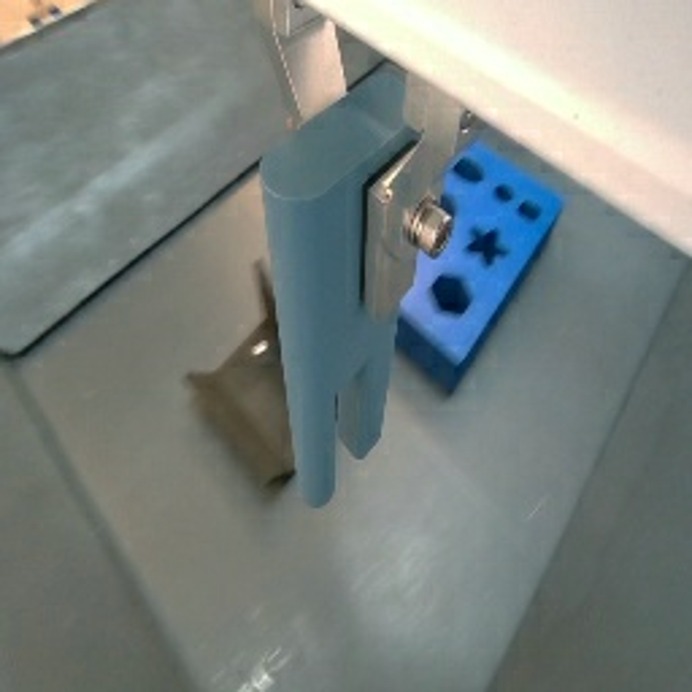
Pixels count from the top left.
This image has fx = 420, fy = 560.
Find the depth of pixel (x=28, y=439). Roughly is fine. 395 mm
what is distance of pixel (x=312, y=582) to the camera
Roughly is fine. 356 mm
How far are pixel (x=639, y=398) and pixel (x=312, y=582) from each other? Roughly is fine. 344 mm
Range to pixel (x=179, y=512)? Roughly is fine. 383 mm
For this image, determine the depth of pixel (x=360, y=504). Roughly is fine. 386 mm
